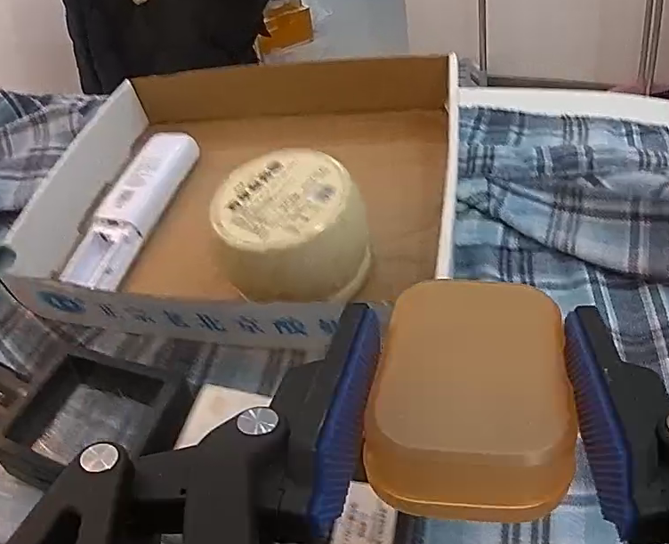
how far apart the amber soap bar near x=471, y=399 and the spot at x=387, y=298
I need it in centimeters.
About 14.6 centimeters.

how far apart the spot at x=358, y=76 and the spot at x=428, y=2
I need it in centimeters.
About 142.1 centimeters.

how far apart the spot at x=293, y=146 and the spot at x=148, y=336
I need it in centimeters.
About 15.0 centimeters.

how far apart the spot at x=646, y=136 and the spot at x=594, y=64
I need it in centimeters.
About 141.5 centimeters.

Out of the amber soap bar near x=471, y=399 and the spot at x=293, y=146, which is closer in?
The amber soap bar near x=471, y=399 is in front.

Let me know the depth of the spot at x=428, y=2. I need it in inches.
Around 60.2 inches.

